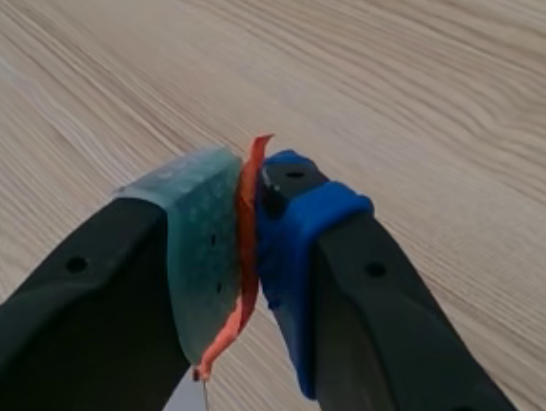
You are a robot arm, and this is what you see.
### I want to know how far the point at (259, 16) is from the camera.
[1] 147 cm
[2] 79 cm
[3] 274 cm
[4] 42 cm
[4] 42 cm

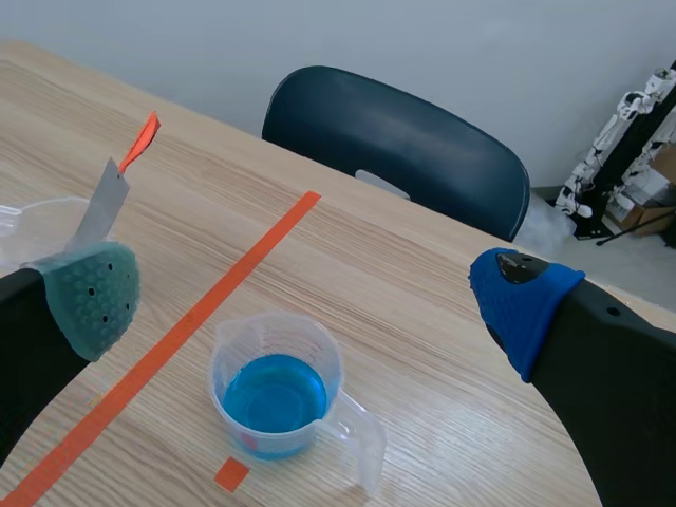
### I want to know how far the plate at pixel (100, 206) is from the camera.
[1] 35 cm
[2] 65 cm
[1] 35 cm

